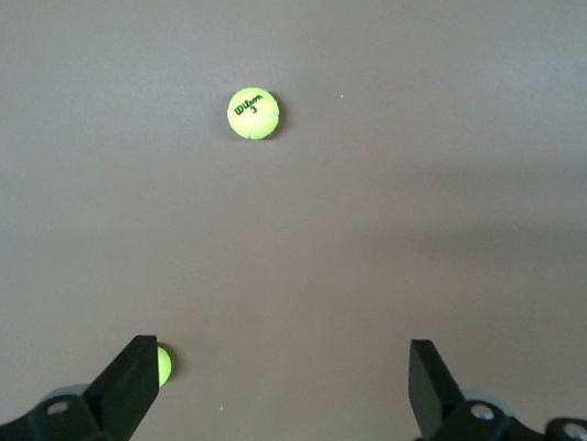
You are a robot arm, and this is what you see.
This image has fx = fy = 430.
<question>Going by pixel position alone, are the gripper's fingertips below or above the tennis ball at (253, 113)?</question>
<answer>In the photo, the gripper's fingertips are below the tennis ball at (253, 113).</answer>
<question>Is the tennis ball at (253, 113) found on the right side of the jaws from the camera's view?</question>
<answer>no</answer>
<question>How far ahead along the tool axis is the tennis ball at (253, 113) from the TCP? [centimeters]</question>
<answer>40.4 cm or so.</answer>
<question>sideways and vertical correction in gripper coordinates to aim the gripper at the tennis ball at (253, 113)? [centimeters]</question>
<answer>It's 6.6 cm left and 14.1 cm up.</answer>
